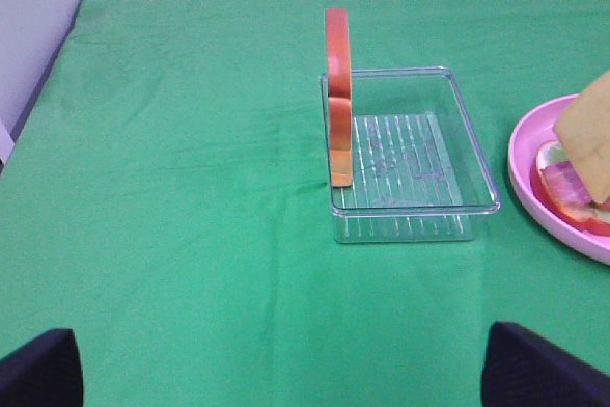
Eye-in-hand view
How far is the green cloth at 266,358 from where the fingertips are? 27.1cm
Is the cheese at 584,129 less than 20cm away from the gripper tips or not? no
